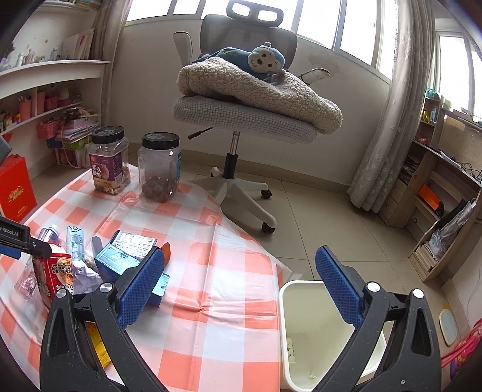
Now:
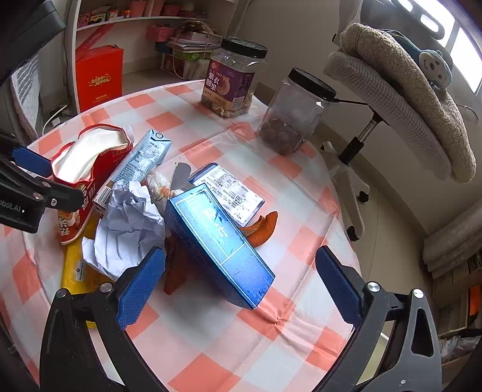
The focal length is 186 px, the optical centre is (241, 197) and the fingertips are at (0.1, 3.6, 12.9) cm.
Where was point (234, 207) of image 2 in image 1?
[138, 252]
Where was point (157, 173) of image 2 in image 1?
[86, 251]
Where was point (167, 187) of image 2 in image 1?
[95, 257]
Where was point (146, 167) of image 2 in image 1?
[79, 249]
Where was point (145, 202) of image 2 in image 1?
[84, 268]
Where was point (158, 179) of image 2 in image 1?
[88, 254]
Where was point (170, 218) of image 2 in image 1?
[102, 272]
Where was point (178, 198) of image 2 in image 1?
[99, 256]
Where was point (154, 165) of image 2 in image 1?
[83, 247]
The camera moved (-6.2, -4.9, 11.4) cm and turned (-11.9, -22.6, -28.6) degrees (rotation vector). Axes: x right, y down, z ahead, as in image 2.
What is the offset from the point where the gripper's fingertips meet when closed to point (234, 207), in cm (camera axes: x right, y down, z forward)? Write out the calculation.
In image 1: (138, 252)
Lens distortion: significant, but it mostly cancels in the depth
Without the rotation = (138, 252) rotated by (11.9, 22.6, 28.6) degrees = (216, 178)
Shift in y = 178 − 207 = -29 px
Pixels from centre = 178 − 197 = -19 px
Depth = (focal length × move down − pixels from centre × move ahead) / shift = (186 × (-4.9) − (-19) × 11.4) / (-29) = (-911.4 − (-216.6)) / (-29) = -694.8 / (-29) = 24.0 cm
Right of the camera = (x − centre x) × depth / focal length = (234 − 241) × 24.0 / 186 = -0.9 cm
Down from the camera = (y − centre y) × depth / focal length = (207 − 197) × 24.0 / 186 = 1.3 cm
Offset = (right, down, depth) − fingertips = (-0.9, 1.3, 24.0) − (0.1, 3.6, 12.9) = (-1.0, -2.3, 11.1) cm
Between the fingers? no
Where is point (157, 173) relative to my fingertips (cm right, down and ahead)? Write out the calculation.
In image 1: (86, 251)
Lens distortion: too large to triangulate
Estimated depth ≈ 20.6 cm
Right of the camera ≈ -10.1 cm
Down from the camera ≈ -2.8 cm
Offset = (right, down, depth) − fingertips = (-10.1, -2.8, 20.6) − (0.1, 3.6, 12.9) = (-10.2, -6.4, 7.7) cm
Between the fingers? no
